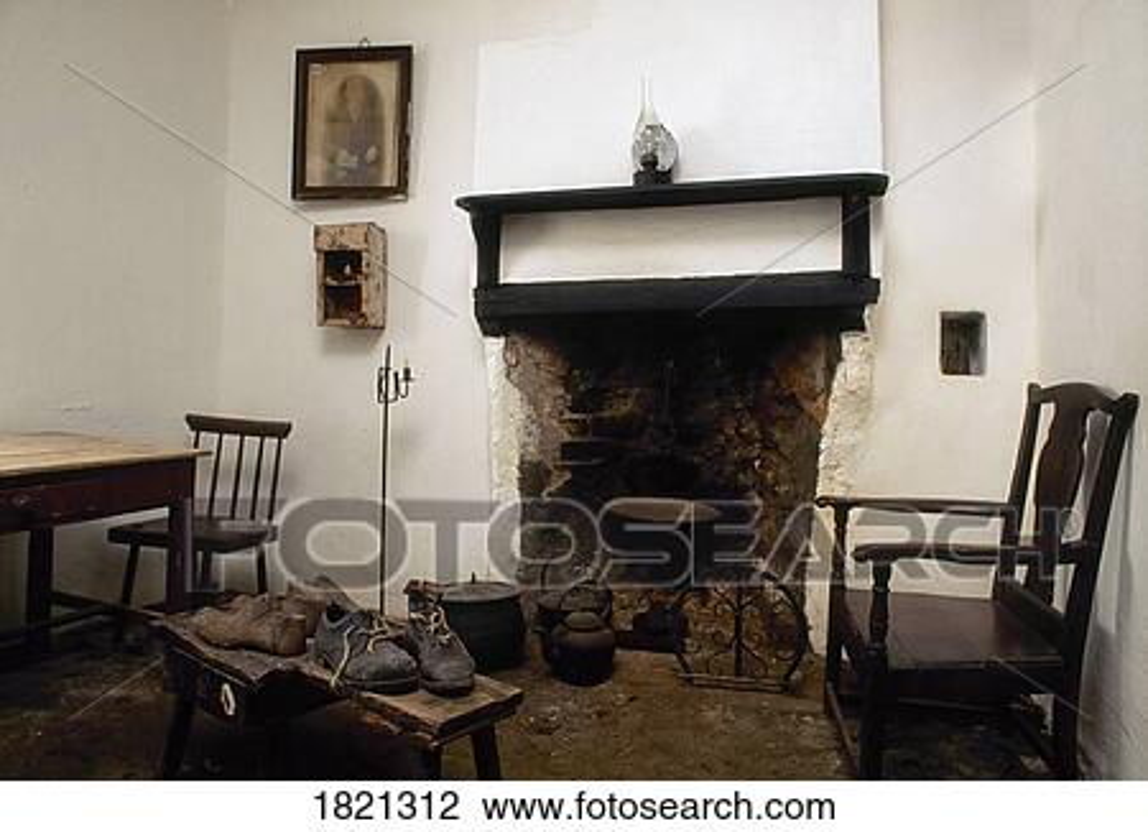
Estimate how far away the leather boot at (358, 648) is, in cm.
135.8
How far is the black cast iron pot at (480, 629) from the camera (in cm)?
222.9
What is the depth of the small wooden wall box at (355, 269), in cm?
265.8
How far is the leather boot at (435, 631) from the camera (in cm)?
134.7
